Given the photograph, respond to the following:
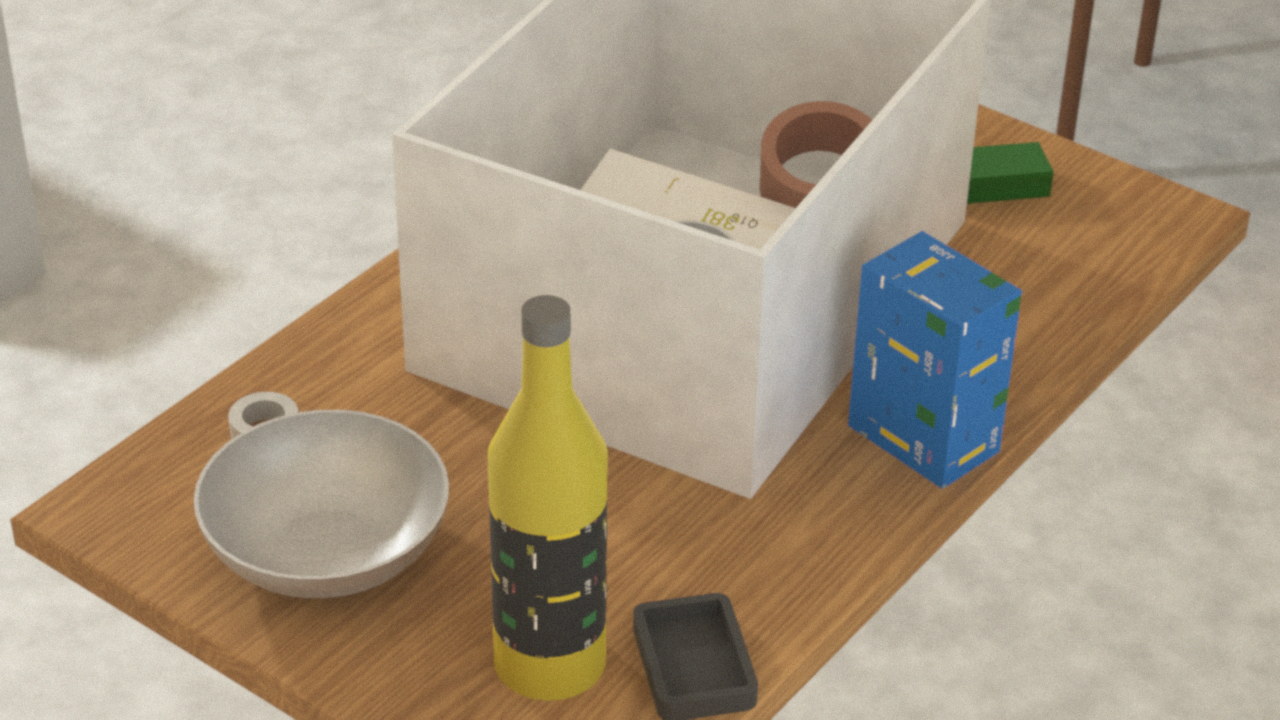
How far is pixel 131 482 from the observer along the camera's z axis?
184.7 centimetres

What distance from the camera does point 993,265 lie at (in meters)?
2.070

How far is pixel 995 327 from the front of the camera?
179.0 cm

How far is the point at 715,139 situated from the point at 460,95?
37.5 centimetres

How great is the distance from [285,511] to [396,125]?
2119 mm

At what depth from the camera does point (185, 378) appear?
11.136 feet

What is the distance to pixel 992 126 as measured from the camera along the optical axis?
87.83 inches

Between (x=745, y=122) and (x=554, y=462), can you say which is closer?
(x=554, y=462)

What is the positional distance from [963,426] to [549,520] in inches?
15.22

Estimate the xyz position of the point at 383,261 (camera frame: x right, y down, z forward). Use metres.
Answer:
(-0.210, -0.081, 2.062)

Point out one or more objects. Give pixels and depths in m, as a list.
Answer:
- box [933,358]: 1.796 m
- bowl [322,502]: 1.825 m

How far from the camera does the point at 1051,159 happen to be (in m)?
2.192

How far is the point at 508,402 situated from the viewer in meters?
1.914

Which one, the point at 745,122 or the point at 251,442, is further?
the point at 745,122

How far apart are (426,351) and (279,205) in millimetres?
1833

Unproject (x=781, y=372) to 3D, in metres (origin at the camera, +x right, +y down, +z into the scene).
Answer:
(0.102, 0.009, 1.814)

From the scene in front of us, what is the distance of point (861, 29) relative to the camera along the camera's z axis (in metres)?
2.051
